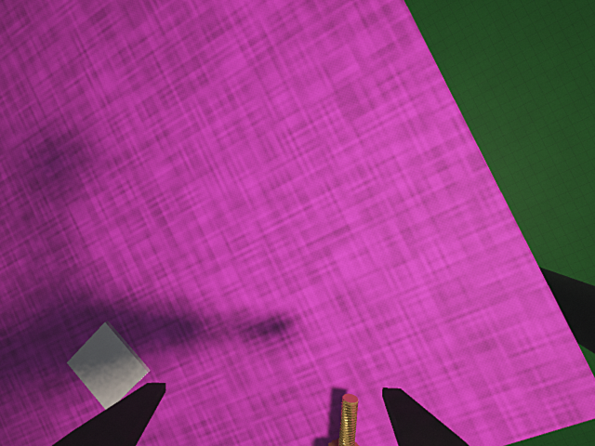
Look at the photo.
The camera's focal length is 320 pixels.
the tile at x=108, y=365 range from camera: 28 cm
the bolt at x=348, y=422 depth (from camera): 23 cm
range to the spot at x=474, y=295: 23 cm
